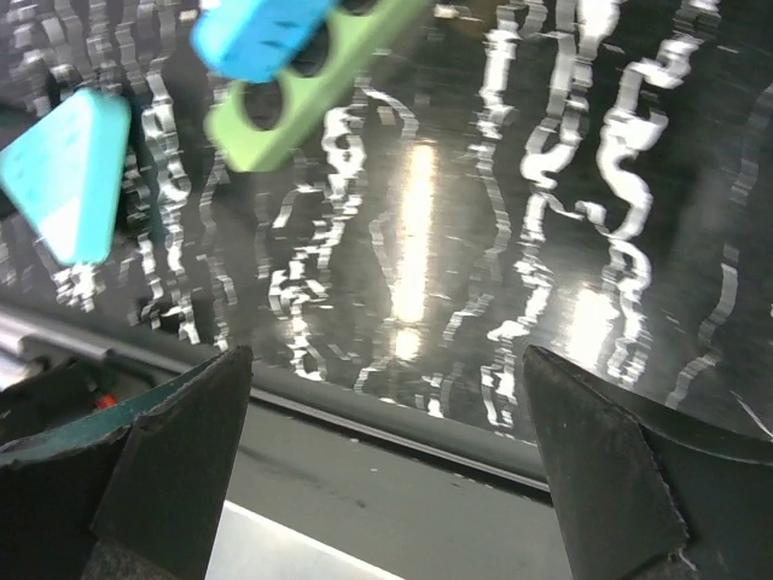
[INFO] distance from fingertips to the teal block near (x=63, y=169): 358 millimeters
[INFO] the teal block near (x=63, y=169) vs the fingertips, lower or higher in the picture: higher
